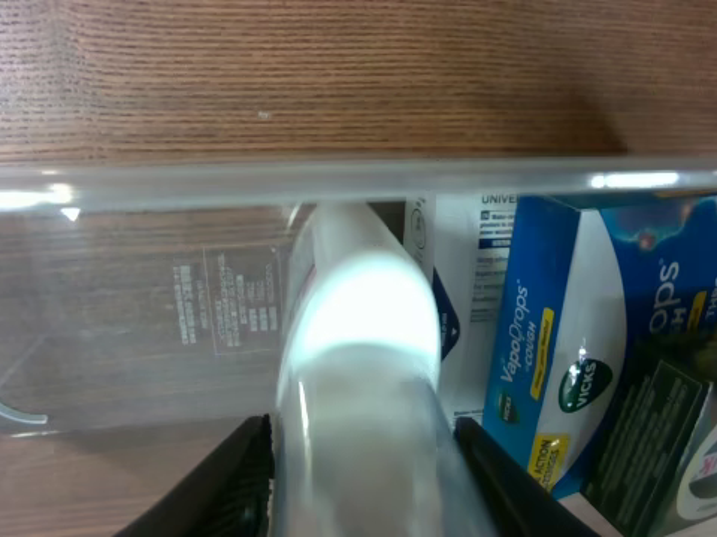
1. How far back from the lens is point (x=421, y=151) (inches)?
7.6 inches
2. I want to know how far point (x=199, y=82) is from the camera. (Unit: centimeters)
17.1 centimeters
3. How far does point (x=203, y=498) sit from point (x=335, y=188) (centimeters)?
14.4 centimeters
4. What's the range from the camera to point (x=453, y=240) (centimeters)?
15.6 centimeters
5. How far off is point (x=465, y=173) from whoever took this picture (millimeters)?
199 millimeters
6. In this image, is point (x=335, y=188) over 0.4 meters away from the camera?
no
